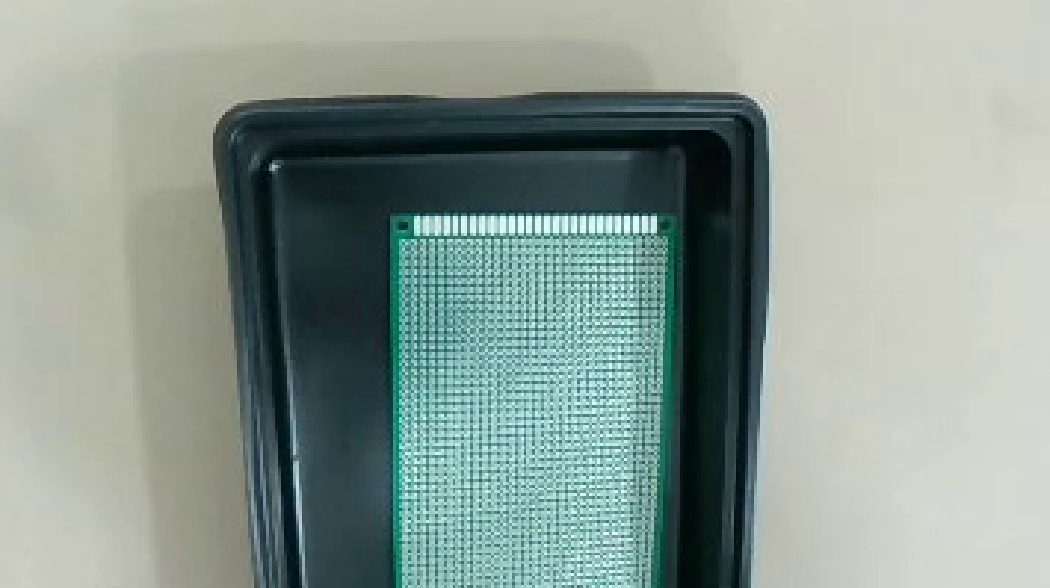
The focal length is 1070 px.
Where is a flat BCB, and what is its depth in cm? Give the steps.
Position in the image: (536, 418)
Edge pixels: (395, 422), (670, 418)
Apparent size = sqrt((670 - 395)**2 + (422 - 418)**2) = 275 px
Actual size ~ 7.9 cm
Distance = focal length * actual size / apparent size = 1070 * 7.9 / 275 = 30.7 cm
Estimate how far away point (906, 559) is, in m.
0.33
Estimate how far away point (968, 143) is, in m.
0.31
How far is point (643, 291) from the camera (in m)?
0.29
